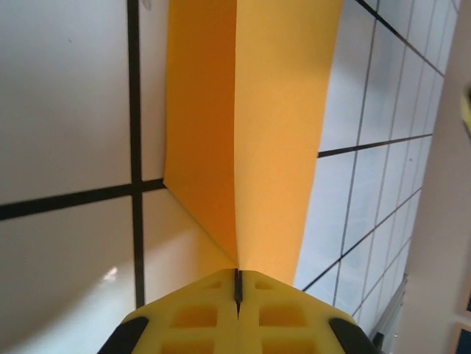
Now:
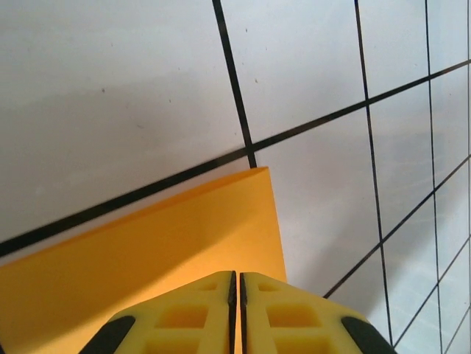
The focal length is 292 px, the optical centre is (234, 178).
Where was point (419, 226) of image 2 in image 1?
[376, 162]
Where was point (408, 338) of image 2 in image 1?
[350, 258]
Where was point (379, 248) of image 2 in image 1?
[355, 152]
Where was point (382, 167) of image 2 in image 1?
[371, 81]
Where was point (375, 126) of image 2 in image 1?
[375, 41]
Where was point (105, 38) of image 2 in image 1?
out of view
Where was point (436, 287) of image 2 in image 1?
[373, 232]
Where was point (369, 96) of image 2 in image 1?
[378, 12]
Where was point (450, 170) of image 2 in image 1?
[399, 136]
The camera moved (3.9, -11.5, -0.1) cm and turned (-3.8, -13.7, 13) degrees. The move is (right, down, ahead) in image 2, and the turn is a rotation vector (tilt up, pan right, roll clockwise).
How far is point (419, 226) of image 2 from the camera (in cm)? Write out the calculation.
Same point in image 1: (376, 162)
Lens distortion: small
Corrected for the turn = (376, 162) rotated by (3.8, 13.7, -13) degrees = (466, 92)
Parallax in y = 92 - 226 = -134 px
Pixels from centre = 92 - 178 = -86 px
Depth = (focal length * move down - pixels from centre * move ahead) / parallax = (292 * (-11.5) - (-86) * (-0.1)) / (-134) = (-3358 - 8.6) / (-134) = -3366.6 / (-134) = 25.1 cm
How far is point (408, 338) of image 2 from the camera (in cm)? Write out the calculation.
Same point in image 1: (350, 258)
Lens distortion: small
Corrected for the turn = (350, 258) rotated by (3.8, 13.7, -13) degrees = (454, 207)
Parallax in y = 207 - 338 = -131 px
Pixels from centre = 207 - 178 = 29 px
Depth = (focal length * move down - pixels from centre * move ahead) / parallax = (292 * (-11.5) - 29 * (-0.1)) / (-131) = (-3358 - (-2.9)) / (-131) = -3355.1 / (-131) = 25.6 cm
